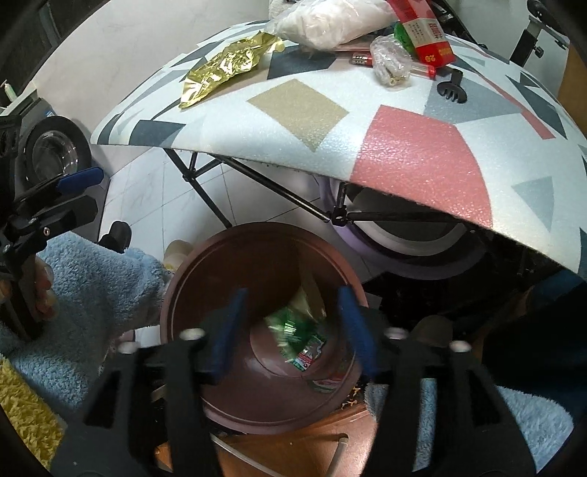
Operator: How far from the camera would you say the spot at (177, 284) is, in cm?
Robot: Estimated at 27.0 centimetres.
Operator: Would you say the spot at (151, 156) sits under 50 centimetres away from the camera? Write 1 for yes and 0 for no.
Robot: 0
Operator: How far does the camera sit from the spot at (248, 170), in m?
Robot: The spot at (248, 170) sits about 0.351 metres away.
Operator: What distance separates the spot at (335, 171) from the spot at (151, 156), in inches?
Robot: 52.8 inches or so.
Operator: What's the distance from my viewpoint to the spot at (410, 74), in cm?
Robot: It's roughly 15.0 centimetres from the lens.
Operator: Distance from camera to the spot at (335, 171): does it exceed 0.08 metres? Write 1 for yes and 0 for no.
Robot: 1
